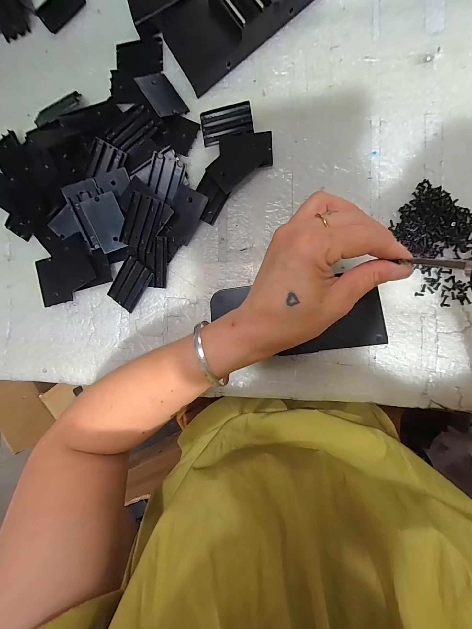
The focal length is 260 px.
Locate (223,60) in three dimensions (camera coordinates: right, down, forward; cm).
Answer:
(-1.3, -26.4, 27.0)

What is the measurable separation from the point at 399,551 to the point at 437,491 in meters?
0.103

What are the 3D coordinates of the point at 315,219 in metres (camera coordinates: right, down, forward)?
(0.052, -0.062, 0.169)

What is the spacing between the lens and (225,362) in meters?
0.187

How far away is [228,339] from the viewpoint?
18.8 centimetres

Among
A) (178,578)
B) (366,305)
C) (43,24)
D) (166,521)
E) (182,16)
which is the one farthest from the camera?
(43,24)

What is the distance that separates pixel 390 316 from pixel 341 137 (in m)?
0.189

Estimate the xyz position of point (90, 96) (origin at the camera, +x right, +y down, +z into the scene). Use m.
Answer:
(-0.164, -0.245, 0.292)

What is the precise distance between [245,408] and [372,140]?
356 mm

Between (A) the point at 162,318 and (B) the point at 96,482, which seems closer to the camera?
(B) the point at 96,482

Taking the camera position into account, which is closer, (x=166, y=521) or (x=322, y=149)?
(x=166, y=521)

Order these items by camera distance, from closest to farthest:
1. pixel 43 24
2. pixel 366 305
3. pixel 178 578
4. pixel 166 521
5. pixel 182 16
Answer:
pixel 178 578 < pixel 166 521 < pixel 366 305 < pixel 182 16 < pixel 43 24

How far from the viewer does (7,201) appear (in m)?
0.303

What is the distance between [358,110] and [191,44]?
185 millimetres

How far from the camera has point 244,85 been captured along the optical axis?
27.8cm

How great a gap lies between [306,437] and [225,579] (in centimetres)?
18.0

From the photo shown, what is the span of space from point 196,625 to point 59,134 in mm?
419

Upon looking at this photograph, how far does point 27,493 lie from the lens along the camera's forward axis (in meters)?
0.185

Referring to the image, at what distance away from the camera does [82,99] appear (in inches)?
11.55

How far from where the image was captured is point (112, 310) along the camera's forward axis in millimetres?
295

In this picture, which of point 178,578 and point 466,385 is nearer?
point 178,578

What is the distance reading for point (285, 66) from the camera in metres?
0.272

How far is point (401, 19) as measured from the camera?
25.8 centimetres
